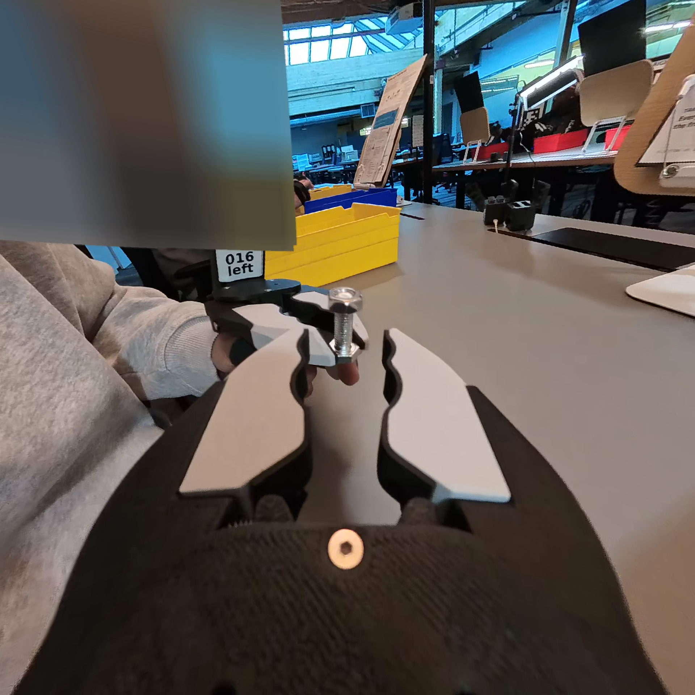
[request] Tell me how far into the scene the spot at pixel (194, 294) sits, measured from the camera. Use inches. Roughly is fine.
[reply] 43 in
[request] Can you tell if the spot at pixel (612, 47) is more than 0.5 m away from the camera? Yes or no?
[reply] yes
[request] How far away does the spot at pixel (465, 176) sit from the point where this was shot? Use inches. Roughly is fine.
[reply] 99 in
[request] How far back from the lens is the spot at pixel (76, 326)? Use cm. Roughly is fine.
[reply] 26 cm
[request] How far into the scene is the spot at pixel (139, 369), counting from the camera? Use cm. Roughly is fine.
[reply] 29 cm
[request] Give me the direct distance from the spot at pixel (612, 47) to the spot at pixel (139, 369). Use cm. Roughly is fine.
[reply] 227 cm
